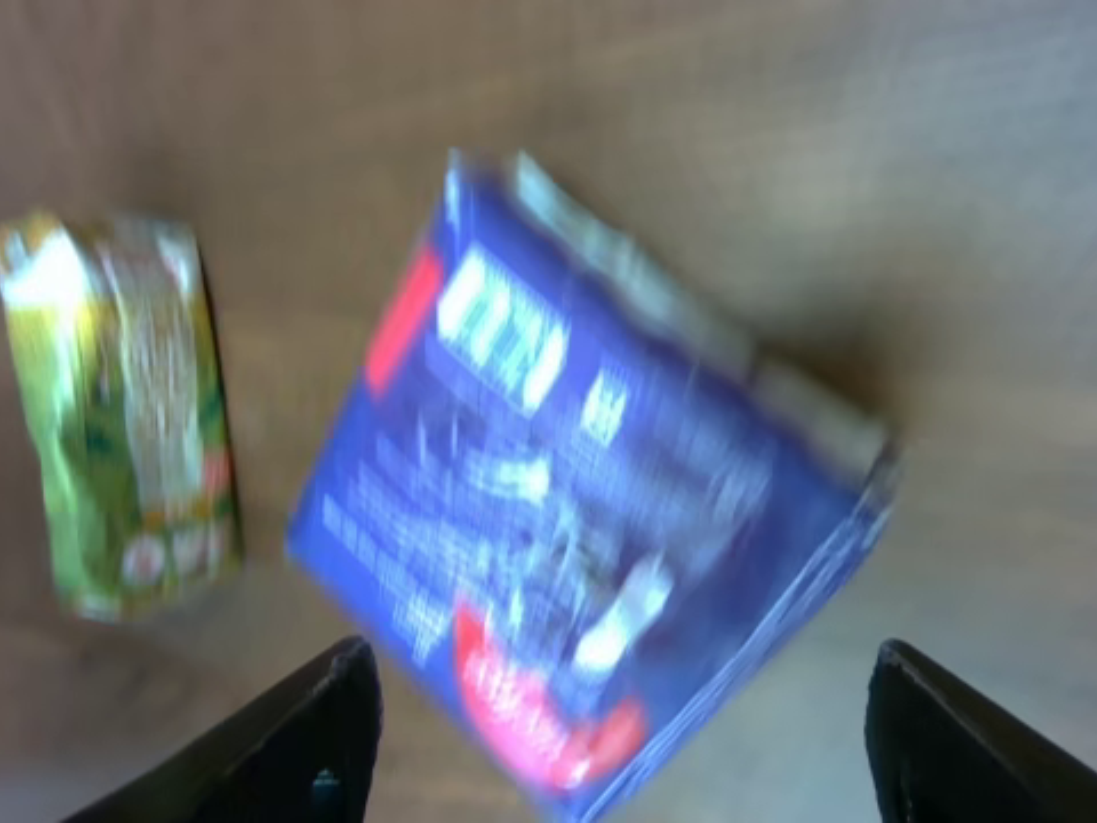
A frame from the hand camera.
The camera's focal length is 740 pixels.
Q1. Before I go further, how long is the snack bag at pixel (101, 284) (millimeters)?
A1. 133

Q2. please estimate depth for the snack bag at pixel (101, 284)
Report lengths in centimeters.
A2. 24.3

